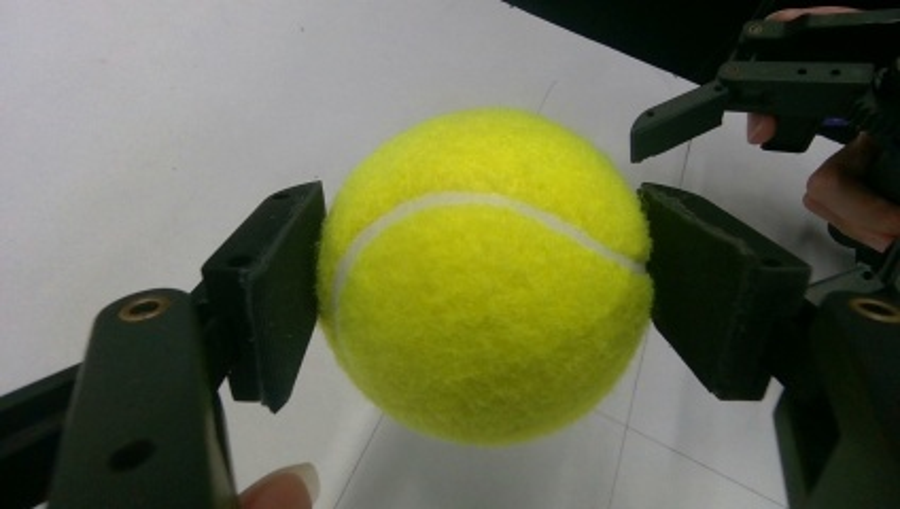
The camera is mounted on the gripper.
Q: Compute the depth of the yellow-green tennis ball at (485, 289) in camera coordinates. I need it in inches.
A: 3.2in
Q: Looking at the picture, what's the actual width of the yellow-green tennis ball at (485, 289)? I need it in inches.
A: 2.6in
